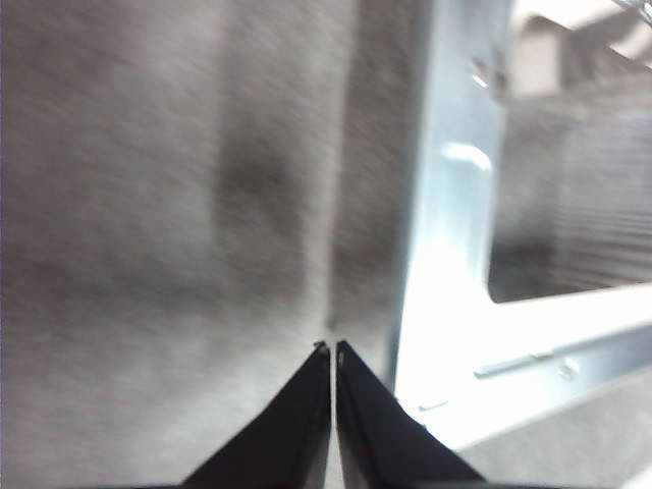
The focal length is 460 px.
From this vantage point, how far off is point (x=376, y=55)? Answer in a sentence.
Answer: Point (x=376, y=55) is at a depth of 14.9 cm.
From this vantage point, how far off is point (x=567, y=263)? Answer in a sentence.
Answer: Point (x=567, y=263) is at a depth of 23.3 cm.
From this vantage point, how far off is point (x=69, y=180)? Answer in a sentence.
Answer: Point (x=69, y=180) is at a depth of 10.8 cm.
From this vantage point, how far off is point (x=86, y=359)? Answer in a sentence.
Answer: Point (x=86, y=359) is at a depth of 11.6 cm.
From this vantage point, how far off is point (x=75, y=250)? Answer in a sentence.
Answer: Point (x=75, y=250) is at a depth of 11.1 cm.
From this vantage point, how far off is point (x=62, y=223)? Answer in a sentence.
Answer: Point (x=62, y=223) is at a depth of 10.9 cm.
